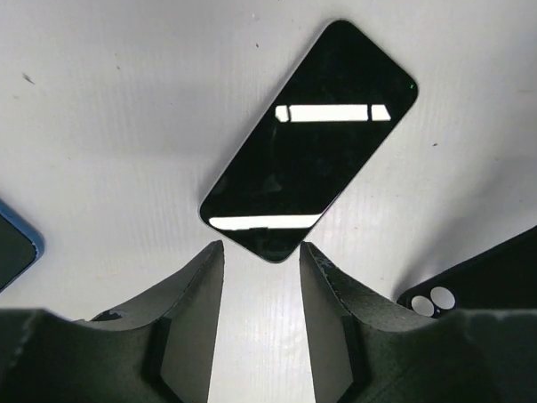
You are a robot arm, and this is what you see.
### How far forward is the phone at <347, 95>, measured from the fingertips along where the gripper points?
0.097 m forward.

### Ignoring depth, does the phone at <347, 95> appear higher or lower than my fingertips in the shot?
Higher.

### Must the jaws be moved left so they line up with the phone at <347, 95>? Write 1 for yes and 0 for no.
0

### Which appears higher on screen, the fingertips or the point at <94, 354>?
The fingertips.

